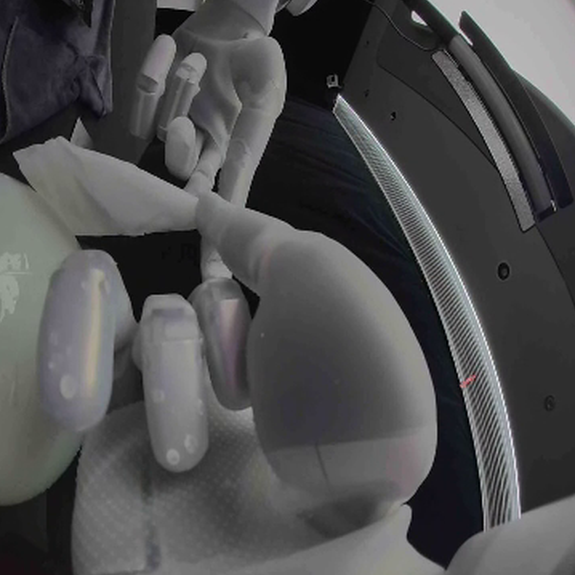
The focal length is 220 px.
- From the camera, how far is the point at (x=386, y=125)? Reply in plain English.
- The camera sees the point at (x=386, y=125) at a depth of 1.64 m.
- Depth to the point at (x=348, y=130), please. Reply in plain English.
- The camera sees the point at (x=348, y=130) at a depth of 2.05 m.
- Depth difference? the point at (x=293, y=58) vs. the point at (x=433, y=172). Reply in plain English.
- The point at (x=293, y=58) is farther from the camera than the point at (x=433, y=172) by 0.50 m.
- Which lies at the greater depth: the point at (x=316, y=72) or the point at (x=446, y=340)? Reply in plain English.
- Looking at the point at (x=316, y=72) and the point at (x=446, y=340), the one further back is the point at (x=316, y=72).
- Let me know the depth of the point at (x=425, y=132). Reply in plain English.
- The distance from the camera to the point at (x=425, y=132) comes out to 1.31 m.
